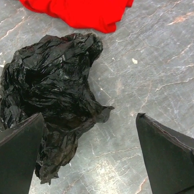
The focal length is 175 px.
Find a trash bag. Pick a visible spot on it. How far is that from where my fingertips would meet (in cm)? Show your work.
Where the fingertips would meet: pixel (89, 117), depth ≈ 15.0 cm
Trash bag: pixel (46, 85), depth ≈ 20.4 cm
Ahead = object depth − fingertip depth = 20.4 − 15.0 = 5.4 cm
Right of the fingertips ≈ -5.1 cm
Down from the fingertips ≈ -3.1 cm
Distance = √(ahead² + right² + down²) = √(5.4² + (-5.1)² + (-3.1)²) = 8.0 cm
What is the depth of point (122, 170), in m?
0.248
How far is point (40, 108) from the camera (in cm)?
19.9
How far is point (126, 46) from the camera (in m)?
0.282
